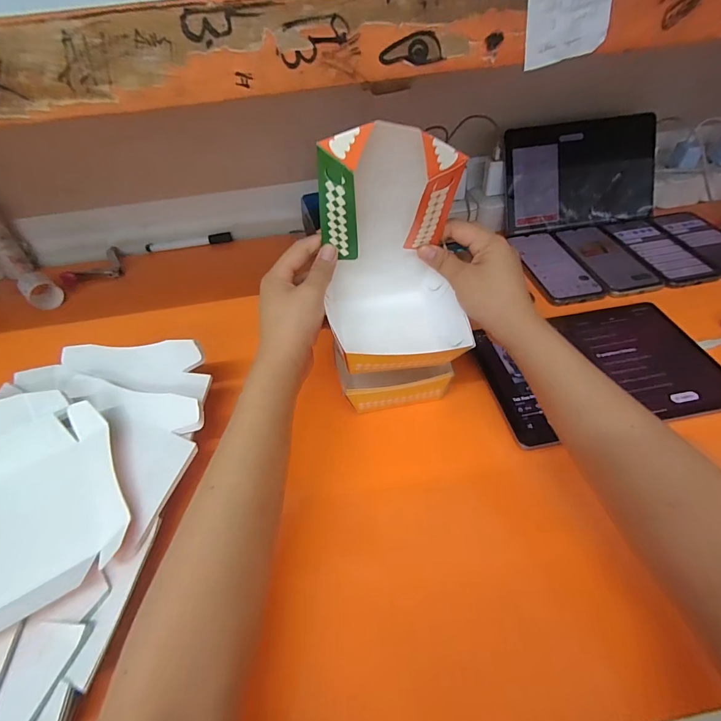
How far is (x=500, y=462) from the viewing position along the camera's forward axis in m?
0.39

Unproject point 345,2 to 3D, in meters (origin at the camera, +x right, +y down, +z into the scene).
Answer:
(-0.009, -0.231, 0.249)

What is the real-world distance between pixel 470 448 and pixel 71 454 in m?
0.38

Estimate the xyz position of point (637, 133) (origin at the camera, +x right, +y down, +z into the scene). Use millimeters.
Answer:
(450, -368, 620)

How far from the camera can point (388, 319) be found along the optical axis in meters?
0.39

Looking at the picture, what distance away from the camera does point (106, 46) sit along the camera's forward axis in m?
0.25

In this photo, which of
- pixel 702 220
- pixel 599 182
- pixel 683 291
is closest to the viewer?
pixel 683 291

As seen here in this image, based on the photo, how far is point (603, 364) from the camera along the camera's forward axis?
17.00 inches

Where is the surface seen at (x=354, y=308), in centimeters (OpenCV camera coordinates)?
(-0.5, -5.1, 38.8)

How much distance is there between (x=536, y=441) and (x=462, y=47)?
333 millimetres

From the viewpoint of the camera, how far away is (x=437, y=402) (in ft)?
1.42

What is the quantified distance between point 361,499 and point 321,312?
7.94 inches

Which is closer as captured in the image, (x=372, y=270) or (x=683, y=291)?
(x=372, y=270)

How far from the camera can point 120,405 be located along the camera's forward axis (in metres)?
0.40

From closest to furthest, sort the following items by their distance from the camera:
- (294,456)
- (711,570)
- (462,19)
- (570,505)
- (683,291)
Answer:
(711,570)
(462,19)
(570,505)
(294,456)
(683,291)

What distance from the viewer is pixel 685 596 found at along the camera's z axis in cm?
22.5

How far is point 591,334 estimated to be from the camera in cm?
46.7

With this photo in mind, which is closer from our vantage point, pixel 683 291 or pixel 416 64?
pixel 416 64

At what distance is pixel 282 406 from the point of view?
0.30 m

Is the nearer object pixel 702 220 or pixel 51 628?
pixel 51 628

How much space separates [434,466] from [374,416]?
0.08m

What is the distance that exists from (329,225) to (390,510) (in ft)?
0.93

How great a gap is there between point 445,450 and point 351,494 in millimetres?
106
